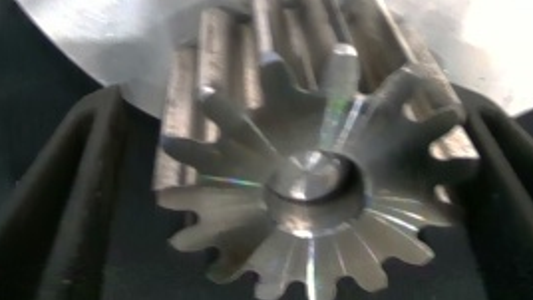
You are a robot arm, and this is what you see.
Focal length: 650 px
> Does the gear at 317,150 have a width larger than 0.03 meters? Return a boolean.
True
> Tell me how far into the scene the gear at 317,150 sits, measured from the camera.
Close to 10.0 centimeters.
